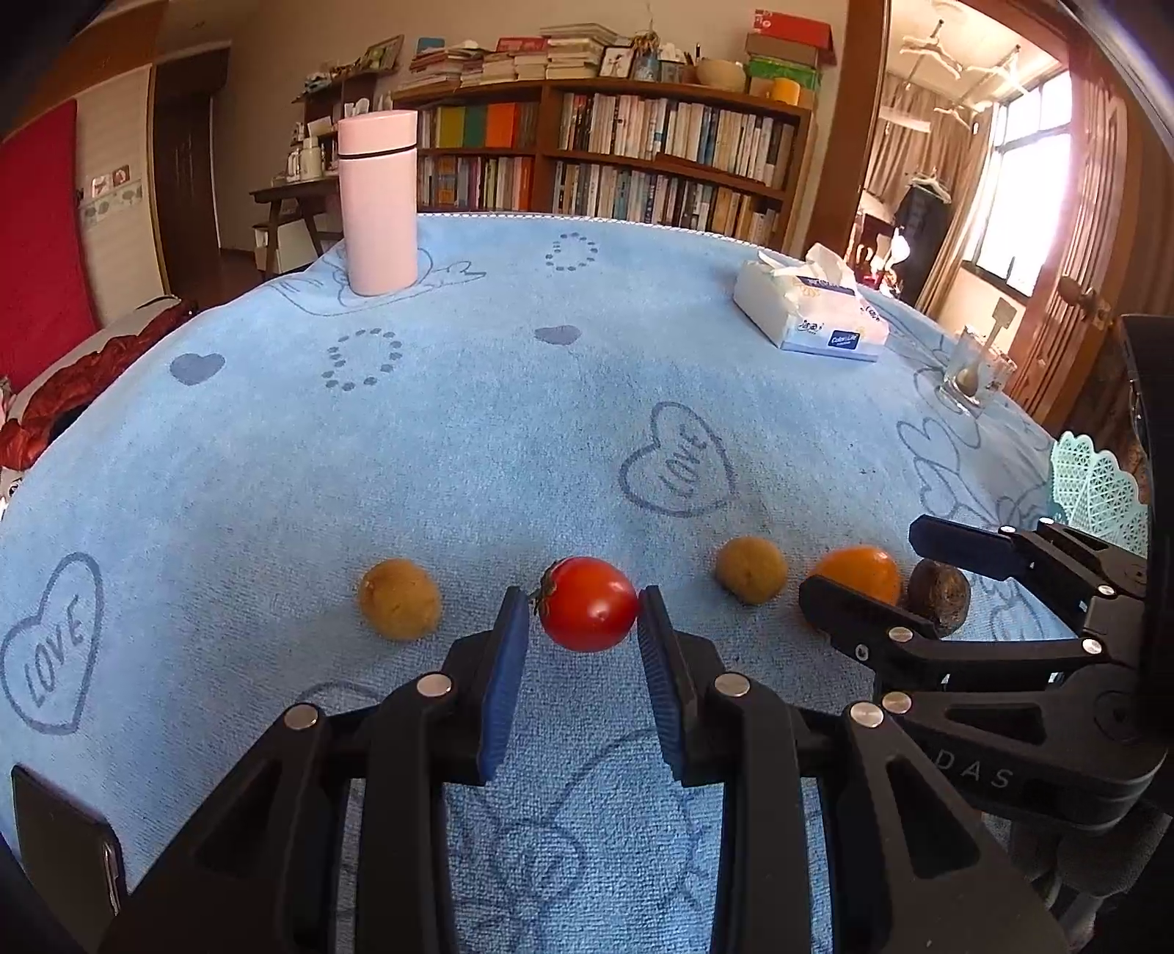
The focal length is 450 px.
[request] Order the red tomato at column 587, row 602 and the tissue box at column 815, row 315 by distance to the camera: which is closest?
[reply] the red tomato
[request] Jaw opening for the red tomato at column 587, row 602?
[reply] 26 mm
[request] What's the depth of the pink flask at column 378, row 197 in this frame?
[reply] 270 mm
